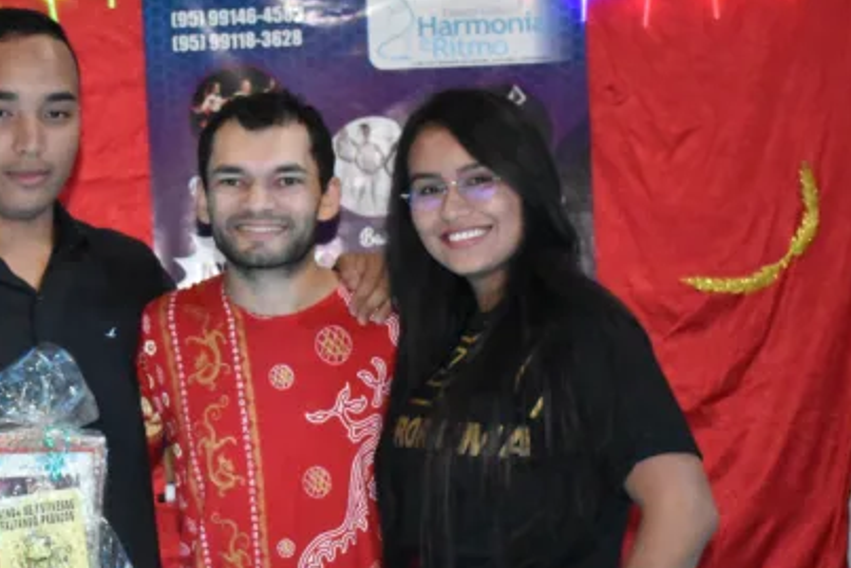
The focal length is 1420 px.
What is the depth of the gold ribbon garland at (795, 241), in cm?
303.5
